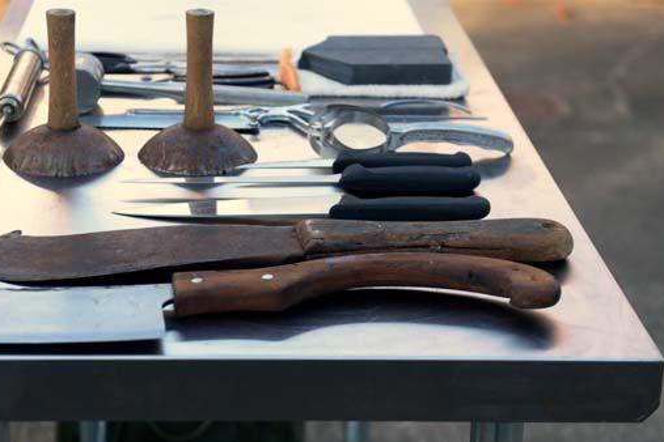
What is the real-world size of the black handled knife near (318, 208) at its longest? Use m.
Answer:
0.33 m
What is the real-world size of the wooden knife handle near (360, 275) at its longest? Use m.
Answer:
0.30 m
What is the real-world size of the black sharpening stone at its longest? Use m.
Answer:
0.16 m
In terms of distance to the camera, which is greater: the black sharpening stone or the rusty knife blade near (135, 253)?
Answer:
the black sharpening stone
